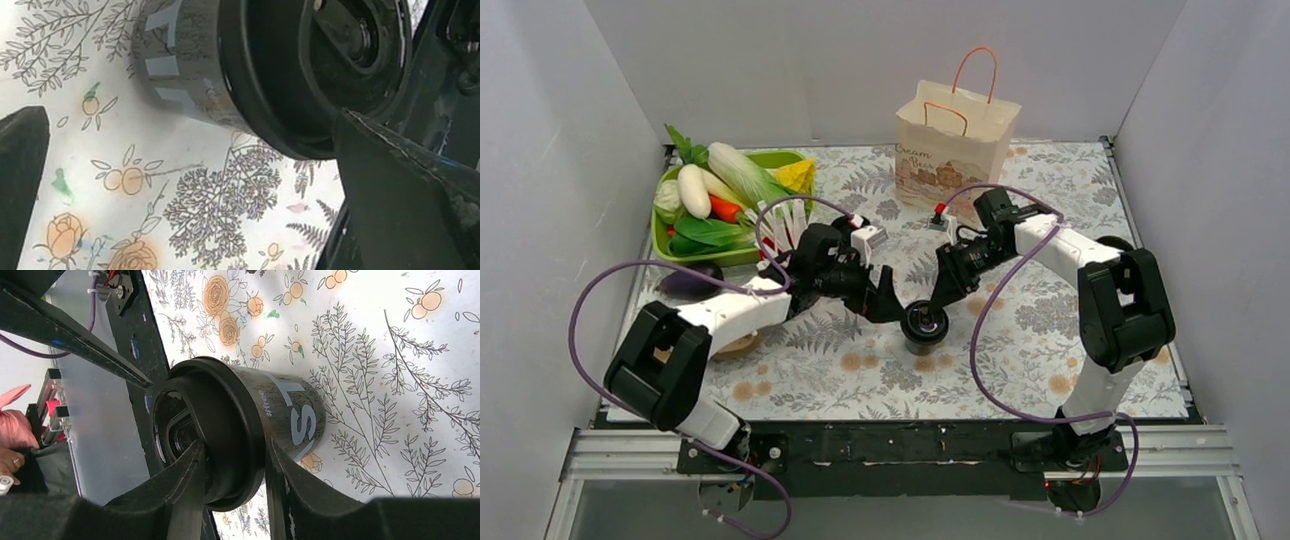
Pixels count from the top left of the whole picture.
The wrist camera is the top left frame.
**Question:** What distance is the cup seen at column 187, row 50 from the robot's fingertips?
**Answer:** 40 mm

